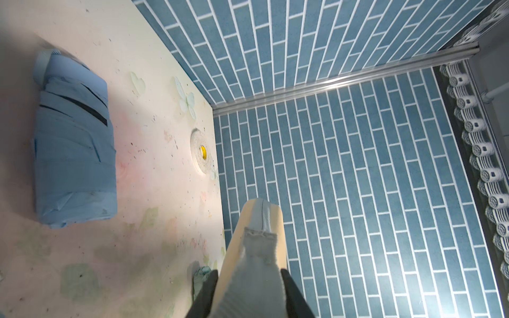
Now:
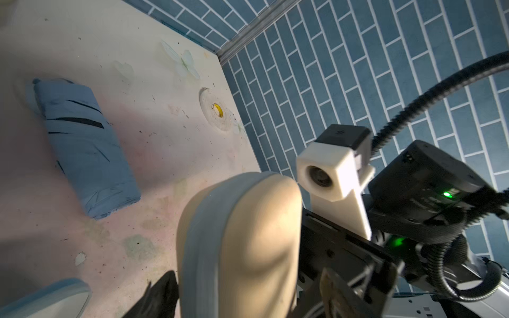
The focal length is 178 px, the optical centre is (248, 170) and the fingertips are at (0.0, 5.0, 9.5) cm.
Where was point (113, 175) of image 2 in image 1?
[98, 179]
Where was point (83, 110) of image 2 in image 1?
[93, 100]
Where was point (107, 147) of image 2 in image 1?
[104, 146]
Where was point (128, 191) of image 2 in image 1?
[107, 202]
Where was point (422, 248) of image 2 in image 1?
out of view
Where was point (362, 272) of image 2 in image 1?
out of view
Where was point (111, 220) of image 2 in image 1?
[61, 234]
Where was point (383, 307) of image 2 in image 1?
out of view
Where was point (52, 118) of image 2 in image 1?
[55, 93]
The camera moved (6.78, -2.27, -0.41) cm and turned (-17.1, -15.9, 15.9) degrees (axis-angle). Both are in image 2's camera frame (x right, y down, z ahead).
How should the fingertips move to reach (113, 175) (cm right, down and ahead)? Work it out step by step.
Same point in image 1: (98, 179)
Lens distortion: small
Corrected for the turn = (98, 179) rotated by (17.1, 15.9, -15.9) degrees = (168, 157)
Disparity in x = 168 - 113 = 55 px
Pixels from centre = 168 - 248 = -80 px
Depth = (focal length * move right - pixels from centre * move ahead) / disparity = (178 * 6.78 - (-80) * (-0.41)) / 55 = (1206.84 - 32.8) / 55 = 1174.04 / 55 = 21.3 cm
Right of the camera = (x - centre x) * depth / focal length = (113 - 248) * 21.3 / 178 = -16.2 cm
Down from the camera = (y - centre y) * depth / focal length = (175 - 170) * 21.3 / 178 = 0.6 cm
From the fingertips = (right, down, depth) - fingertips = (-16.2, 0.6, 21.3) - (0.0, 5.0, 9.5) = (-16.2, -4.4, 11.8) cm
If I closed now, would that point be between the fingertips? no
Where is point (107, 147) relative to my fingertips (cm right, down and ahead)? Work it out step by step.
Same point in image 1: (104, 146)
Lens distortion: small
Corrected for the turn = (104, 146) rotated by (17.1, 15.9, -15.9) degrees = (160, 128)
Disparity in x = 160 - 107 = 53 px
Pixels from centre = 160 - 248 = -88 px
Depth = (focal length * move right - pixels from centre * move ahead) / disparity = (178 * 6.78 - (-88) * (-0.41)) / 53 = (1206.84 - 36.08) / 53 = 1170.76 / 53 = 22.1 cm
Right of the camera ≈ -17.5 cm
Down from the camera ≈ -2.7 cm
From the fingertips = (right, down, depth) - fingertips = (-17.5, -2.7, 22.1) - (0.0, 5.0, 9.5) = (-17.5, -7.7, 12.6) cm
If I closed now, would that point be between the fingertips? no
